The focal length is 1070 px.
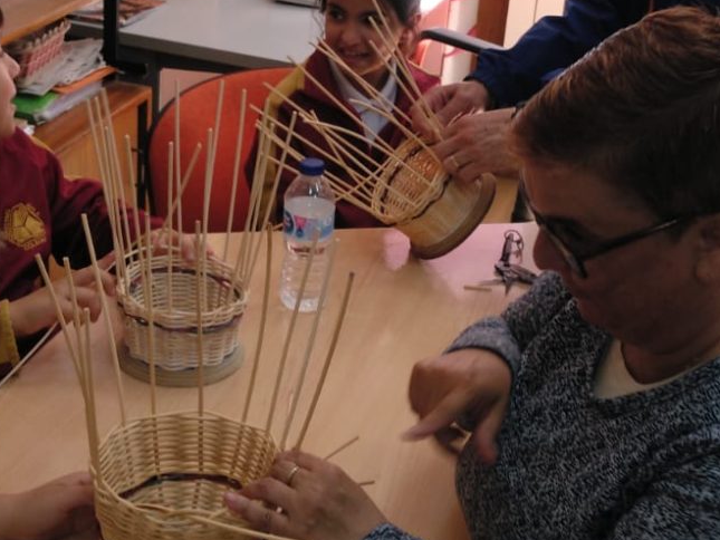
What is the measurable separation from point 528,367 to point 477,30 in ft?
10.7

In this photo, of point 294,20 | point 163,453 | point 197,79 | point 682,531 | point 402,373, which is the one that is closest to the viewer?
point 682,531

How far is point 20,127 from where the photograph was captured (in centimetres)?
226

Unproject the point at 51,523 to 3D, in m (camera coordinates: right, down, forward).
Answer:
(-0.32, 0.26, 1.11)

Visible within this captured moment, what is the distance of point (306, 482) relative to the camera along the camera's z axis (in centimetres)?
102

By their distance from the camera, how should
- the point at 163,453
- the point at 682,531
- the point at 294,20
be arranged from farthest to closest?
the point at 294,20 > the point at 163,453 > the point at 682,531

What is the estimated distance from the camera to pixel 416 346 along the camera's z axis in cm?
154

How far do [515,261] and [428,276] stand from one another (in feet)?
0.48

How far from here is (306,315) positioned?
5.24 ft

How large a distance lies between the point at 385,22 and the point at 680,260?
1.34 m

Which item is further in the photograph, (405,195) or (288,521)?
(405,195)

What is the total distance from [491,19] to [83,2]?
216 cm

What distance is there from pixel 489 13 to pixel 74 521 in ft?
11.4

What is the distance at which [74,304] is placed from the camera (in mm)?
1037

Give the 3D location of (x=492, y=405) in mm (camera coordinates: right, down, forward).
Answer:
(146, 150, 1195)

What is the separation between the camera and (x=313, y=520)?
101cm

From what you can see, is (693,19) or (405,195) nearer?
(693,19)

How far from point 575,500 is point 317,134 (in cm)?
123

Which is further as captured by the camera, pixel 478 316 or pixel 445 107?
pixel 445 107

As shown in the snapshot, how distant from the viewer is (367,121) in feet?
7.38

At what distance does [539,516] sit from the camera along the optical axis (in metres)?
1.03

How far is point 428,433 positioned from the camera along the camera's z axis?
1.17 m

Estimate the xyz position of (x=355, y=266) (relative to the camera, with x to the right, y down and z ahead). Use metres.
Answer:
(-0.01, -0.01, 1.74)
